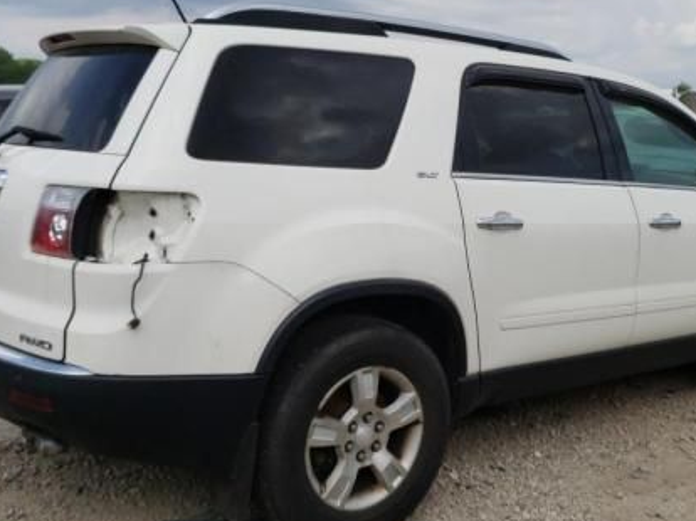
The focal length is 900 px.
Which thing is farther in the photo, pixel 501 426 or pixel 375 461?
pixel 501 426

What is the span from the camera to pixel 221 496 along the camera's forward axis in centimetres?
306

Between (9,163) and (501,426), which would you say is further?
(501,426)

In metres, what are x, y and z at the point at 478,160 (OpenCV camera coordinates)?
(0.52, -0.40, 3.58)

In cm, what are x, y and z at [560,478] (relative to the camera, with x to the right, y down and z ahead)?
(94, 96, 396)

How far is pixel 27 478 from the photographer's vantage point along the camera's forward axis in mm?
3892

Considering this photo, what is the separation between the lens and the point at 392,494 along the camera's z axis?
10.8 feet

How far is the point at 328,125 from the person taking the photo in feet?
10.5

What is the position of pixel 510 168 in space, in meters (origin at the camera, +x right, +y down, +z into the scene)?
(0.67, -0.38, 3.70)

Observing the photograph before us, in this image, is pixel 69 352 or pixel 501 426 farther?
pixel 501 426

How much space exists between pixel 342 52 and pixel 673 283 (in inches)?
81.5

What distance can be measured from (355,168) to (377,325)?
561 mm

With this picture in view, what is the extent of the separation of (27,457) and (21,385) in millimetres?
1341

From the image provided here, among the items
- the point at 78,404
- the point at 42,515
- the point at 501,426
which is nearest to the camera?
the point at 78,404

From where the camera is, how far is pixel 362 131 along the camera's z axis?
327 cm

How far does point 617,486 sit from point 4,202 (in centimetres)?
273

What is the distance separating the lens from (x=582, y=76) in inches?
161

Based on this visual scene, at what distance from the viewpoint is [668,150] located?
443cm

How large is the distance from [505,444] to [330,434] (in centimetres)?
146

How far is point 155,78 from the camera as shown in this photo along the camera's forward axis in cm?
297

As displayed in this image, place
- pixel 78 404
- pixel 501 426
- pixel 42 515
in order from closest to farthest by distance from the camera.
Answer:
1. pixel 78 404
2. pixel 42 515
3. pixel 501 426

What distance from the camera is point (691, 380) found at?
5.40 meters

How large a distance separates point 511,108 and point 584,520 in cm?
171
